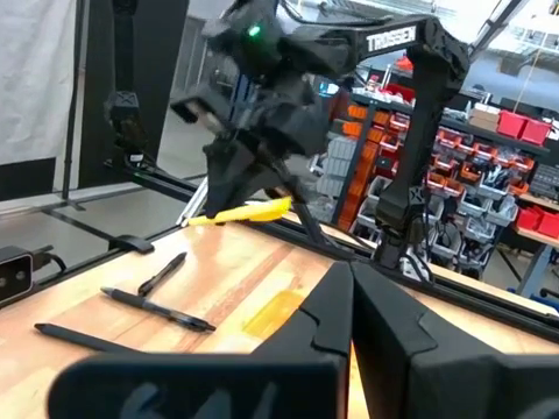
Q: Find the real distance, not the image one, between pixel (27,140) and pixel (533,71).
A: roughly 461 cm
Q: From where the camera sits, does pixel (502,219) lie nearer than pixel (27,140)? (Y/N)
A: Y
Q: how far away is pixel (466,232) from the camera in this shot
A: roughly 208 cm
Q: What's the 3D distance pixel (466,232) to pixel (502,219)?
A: roughly 21 cm
